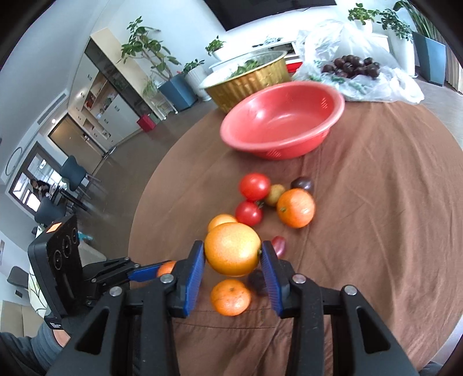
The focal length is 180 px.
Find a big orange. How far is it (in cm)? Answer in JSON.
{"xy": [232, 245], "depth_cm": 10.7}
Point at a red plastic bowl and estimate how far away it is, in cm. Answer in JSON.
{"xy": [283, 120], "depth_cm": 29.2}
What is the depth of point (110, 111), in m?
2.841
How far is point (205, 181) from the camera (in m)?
0.304
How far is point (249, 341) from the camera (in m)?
0.133
